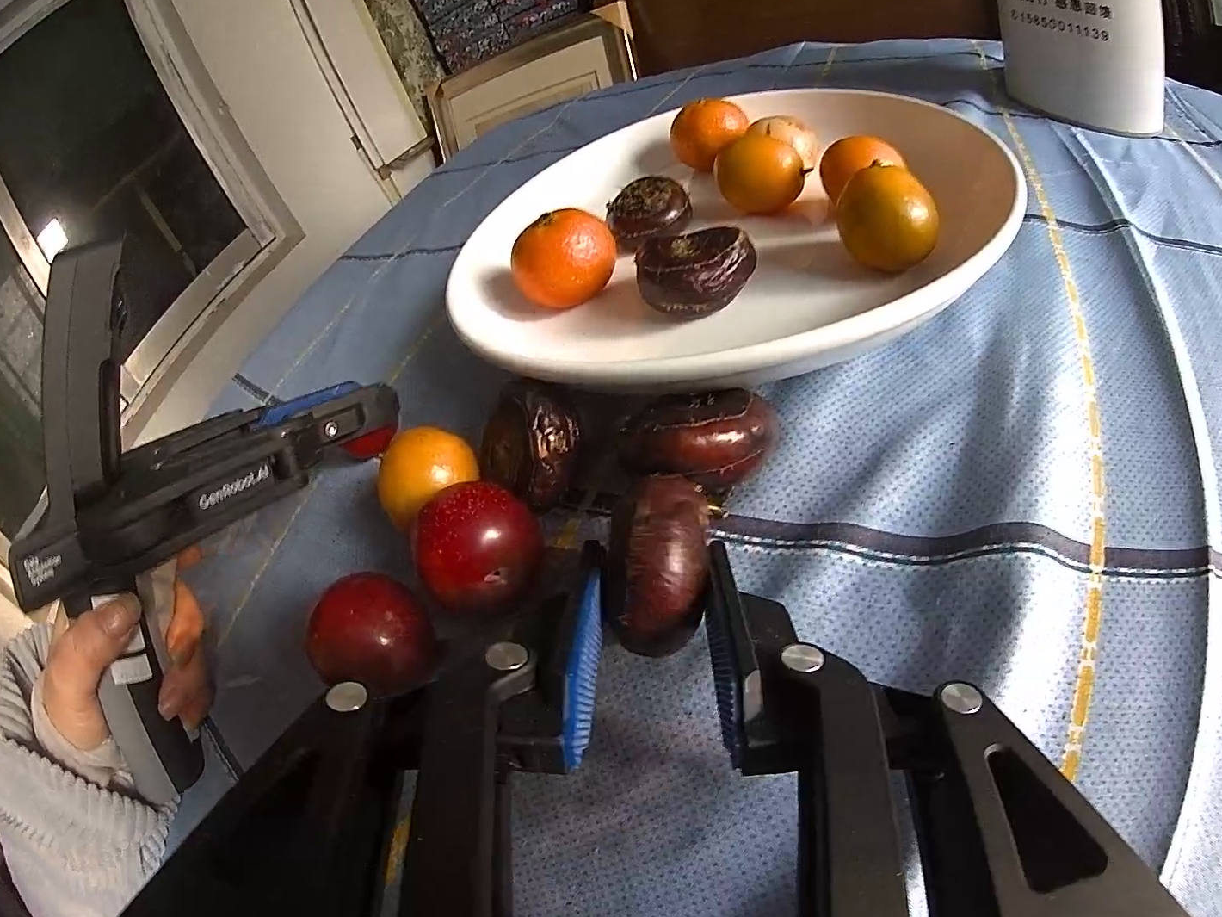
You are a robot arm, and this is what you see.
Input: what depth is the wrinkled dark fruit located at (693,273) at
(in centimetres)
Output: 17.7 centimetres.
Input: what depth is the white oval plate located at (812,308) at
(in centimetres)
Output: 17.5 centimetres.
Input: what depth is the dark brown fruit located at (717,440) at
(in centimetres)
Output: 12.9 centimetres.
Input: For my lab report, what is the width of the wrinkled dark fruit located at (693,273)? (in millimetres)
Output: 43 millimetres.
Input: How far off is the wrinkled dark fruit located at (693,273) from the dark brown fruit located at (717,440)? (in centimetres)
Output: 7.4 centimetres.
